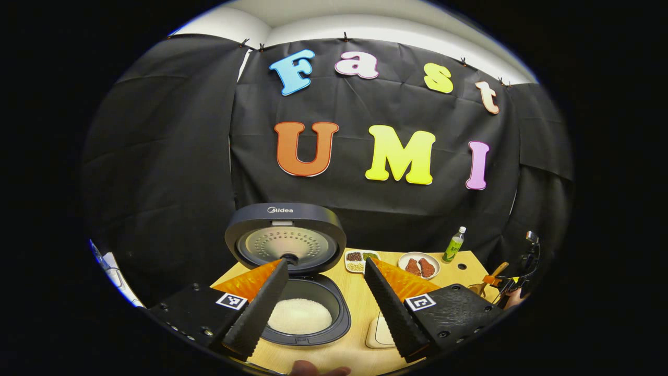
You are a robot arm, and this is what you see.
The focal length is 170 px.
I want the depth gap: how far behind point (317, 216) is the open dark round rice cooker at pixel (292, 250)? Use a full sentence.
With point (317, 216) set to zero depth, the open dark round rice cooker at pixel (292, 250) sits at 7.4 cm.

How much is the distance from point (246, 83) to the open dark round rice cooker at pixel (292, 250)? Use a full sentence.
The segment joining point (246, 83) and the open dark round rice cooker at pixel (292, 250) has a length of 99.4 cm.

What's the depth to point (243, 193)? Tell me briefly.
Point (243, 193) appears at a camera distance of 82.1 cm.

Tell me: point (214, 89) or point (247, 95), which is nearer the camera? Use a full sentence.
Between point (214, 89) and point (247, 95), the one that comes first in depth is point (214, 89).

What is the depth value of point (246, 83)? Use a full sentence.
The estimated depth of point (246, 83) from the camera is 66.3 cm.

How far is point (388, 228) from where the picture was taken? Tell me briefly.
Point (388, 228) has a depth from the camera of 76.7 cm.

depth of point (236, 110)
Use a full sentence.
The estimated depth of point (236, 110) from the camera is 69.5 cm.

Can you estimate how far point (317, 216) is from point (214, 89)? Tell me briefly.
The distance from point (214, 89) to point (317, 216) is 89.0 cm.

